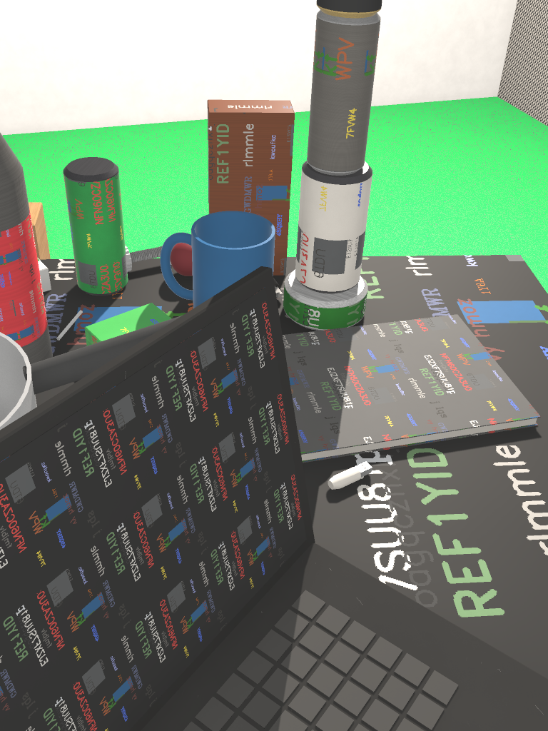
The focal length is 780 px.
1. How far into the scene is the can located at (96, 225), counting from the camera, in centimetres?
77
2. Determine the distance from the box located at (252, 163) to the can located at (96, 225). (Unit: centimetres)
17
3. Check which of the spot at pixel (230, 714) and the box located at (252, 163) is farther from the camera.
box located at (252, 163)
